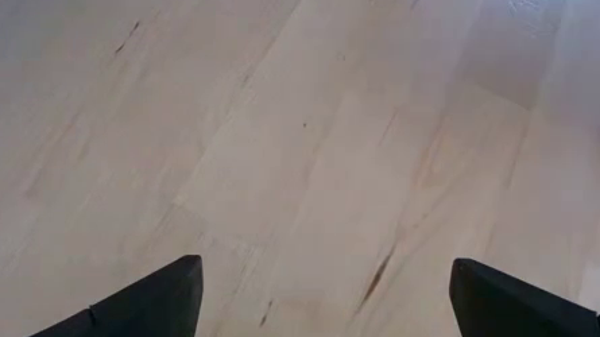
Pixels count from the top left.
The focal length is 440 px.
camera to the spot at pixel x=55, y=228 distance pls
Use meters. 0.183
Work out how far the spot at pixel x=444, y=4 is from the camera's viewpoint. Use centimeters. 26.4
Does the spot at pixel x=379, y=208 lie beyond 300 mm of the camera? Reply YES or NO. NO
